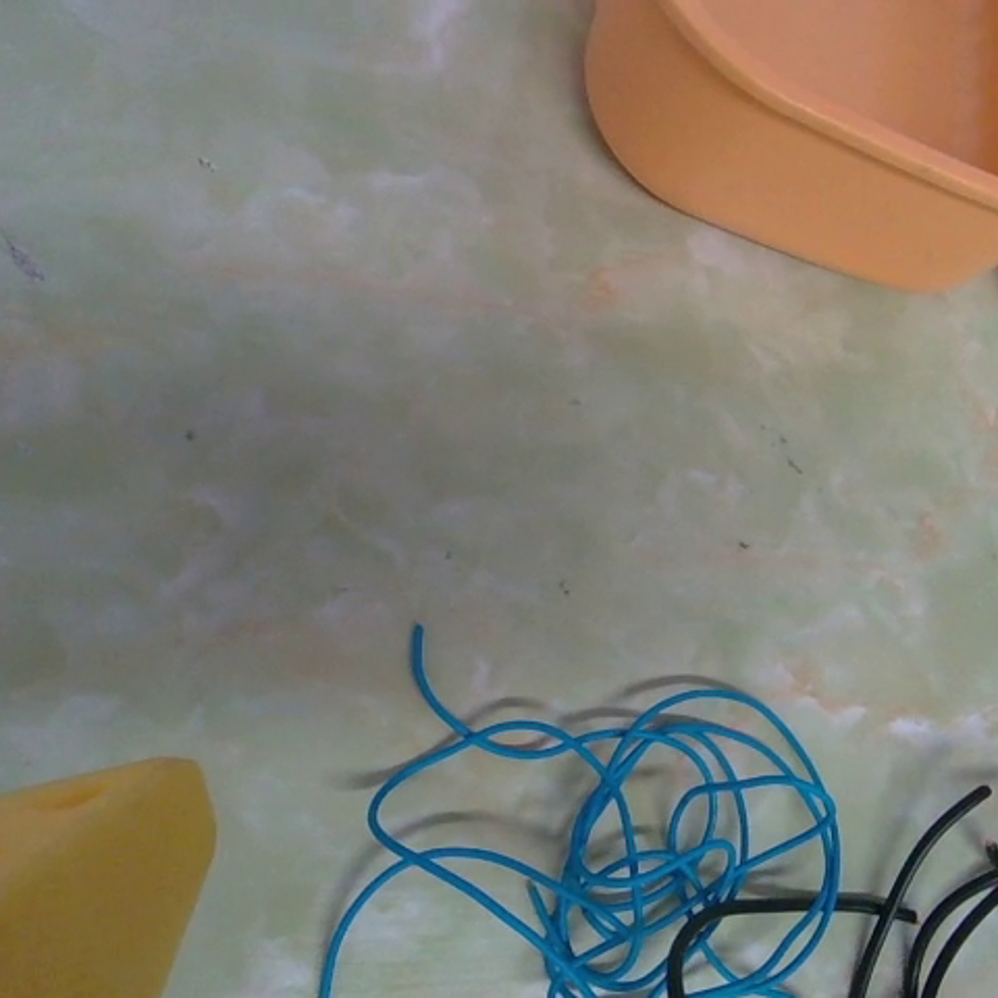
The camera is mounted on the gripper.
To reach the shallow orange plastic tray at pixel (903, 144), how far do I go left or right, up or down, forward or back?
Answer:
right 6.3 cm, up 5.3 cm, forward 13.0 cm
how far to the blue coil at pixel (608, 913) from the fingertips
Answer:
approx. 9.7 cm
